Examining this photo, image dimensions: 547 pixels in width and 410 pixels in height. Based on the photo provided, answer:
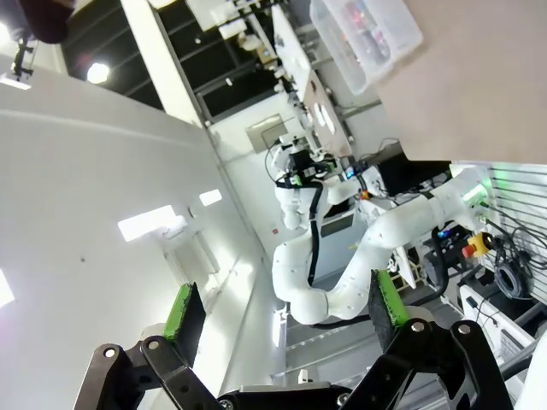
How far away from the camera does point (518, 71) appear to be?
336 mm

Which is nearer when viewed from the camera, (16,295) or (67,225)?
(16,295)

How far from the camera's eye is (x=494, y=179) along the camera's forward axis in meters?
0.734

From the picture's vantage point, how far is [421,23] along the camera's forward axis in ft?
1.717

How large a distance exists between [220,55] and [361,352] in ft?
19.949

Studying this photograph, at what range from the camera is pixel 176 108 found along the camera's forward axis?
564.9cm

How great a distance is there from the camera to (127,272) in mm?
2361

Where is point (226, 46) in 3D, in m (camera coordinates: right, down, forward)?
(-0.995, -3.443, 5.774)

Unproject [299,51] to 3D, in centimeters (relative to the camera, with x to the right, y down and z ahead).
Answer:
(19.4, -120.9, 212.0)

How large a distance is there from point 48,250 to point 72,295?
33.5 cm

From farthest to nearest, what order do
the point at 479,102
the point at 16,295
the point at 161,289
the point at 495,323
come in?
the point at 161,289 > the point at 16,295 > the point at 495,323 > the point at 479,102

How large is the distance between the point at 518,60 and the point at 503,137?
0.566 ft

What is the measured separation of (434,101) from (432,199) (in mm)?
315

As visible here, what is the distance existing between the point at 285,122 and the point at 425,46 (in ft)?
19.498

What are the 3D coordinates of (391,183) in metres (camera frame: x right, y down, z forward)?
(0.780, -0.191, 1.962)

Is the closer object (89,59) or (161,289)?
(161,289)

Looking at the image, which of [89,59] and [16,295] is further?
[89,59]

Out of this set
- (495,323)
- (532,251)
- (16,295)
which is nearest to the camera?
(532,251)

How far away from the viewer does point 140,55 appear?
5096mm

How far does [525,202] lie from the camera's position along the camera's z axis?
62.0 cm

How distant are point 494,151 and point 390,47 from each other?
40.7cm

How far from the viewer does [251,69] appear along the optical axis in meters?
5.960

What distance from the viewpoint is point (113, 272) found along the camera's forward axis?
221.3 cm
